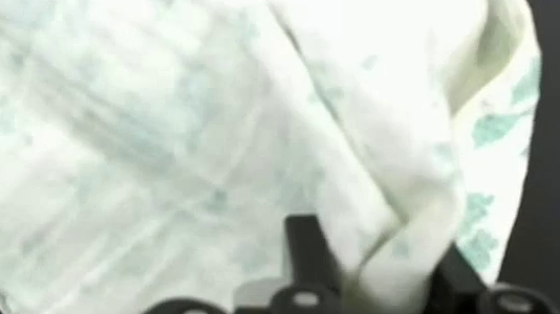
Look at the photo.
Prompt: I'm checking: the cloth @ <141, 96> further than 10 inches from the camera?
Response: no

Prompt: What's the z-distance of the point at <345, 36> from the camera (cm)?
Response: It's 16 centimetres away.

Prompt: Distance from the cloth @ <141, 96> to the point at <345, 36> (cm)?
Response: Somewhere around 5 centimetres.

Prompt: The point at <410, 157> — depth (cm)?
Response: The depth is 15 centimetres.

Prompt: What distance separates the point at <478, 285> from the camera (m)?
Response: 0.14 metres or so.

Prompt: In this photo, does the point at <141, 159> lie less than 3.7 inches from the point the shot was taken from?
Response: no

